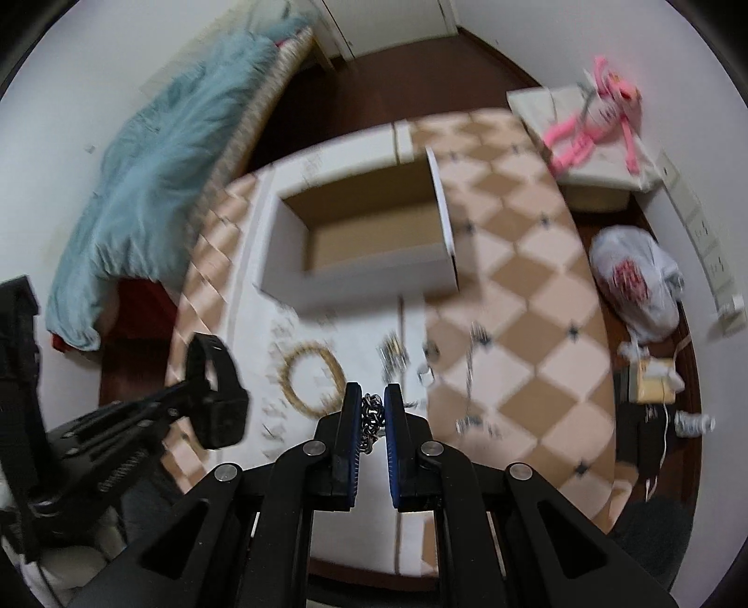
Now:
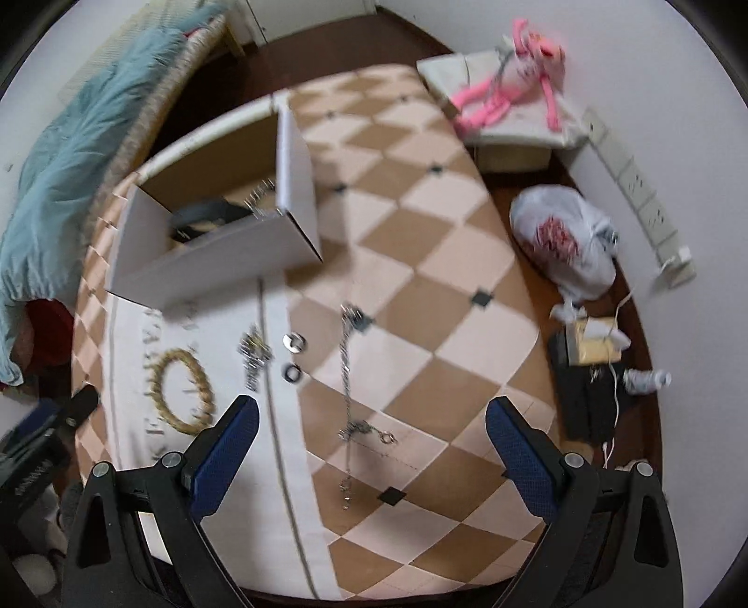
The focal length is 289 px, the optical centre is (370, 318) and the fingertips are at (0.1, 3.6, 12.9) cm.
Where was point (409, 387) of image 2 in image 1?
[516, 395]
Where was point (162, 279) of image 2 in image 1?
[321, 287]
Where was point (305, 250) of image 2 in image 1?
[449, 279]
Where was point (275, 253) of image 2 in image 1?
[423, 278]
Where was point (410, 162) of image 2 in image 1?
[524, 212]
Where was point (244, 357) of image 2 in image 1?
[383, 357]
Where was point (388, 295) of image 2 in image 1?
[505, 321]
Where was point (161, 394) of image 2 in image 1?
[287, 379]
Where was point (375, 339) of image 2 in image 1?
[493, 354]
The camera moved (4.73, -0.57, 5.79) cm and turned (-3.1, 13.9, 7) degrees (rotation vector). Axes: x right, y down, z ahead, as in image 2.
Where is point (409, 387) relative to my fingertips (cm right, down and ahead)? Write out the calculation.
Match in image 1: (516, 395)
Lens distortion: too large to triangulate
Depth ≈ 18.3 cm
Right of the camera = (x − centre x) × depth / focal length = (409 − 370) × 18.3 / 289 = 2.5 cm
Down from the camera = (y − centre y) × depth / focal length = (387 − 318) × 18.3 / 289 = 4.4 cm
From the fingertips = (right, down, depth) − fingertips = (2.5, 4.4, 18.3) − (0.1, 3.6, 12.9) = (2.4, 0.8, 5.4) cm
If I closed now, would that point be between the fingertips? no
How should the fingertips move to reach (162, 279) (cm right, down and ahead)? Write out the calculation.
Match in image 1: (321, 287)
Lens distortion: too large to triangulate
Depth ≈ 18.1 cm
Right of the camera ≈ -16.3 cm
Down from the camera ≈ -3.0 cm
From the fingertips = (right, down, depth) − fingertips = (-16.3, -3.0, 18.1) − (0.1, 3.6, 12.9) = (-16.4, -6.6, 5.2) cm
If I closed now, would that point be between the fingertips? no
